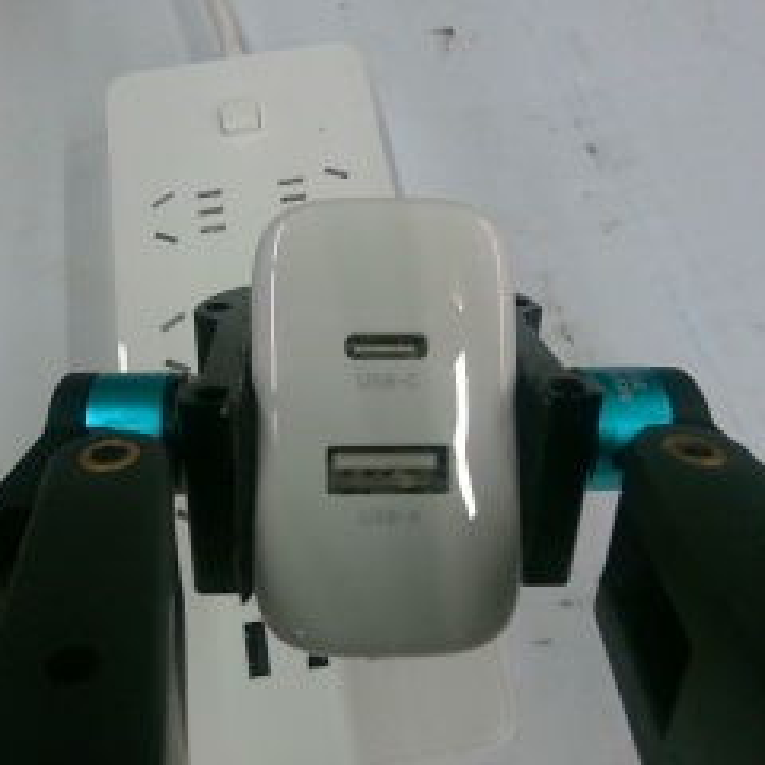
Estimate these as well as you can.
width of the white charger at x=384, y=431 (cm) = 3.5
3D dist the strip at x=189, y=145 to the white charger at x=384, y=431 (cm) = 15.5
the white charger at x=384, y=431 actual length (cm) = 6.3
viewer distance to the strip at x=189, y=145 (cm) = 21.7
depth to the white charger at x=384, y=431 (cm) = 9.4
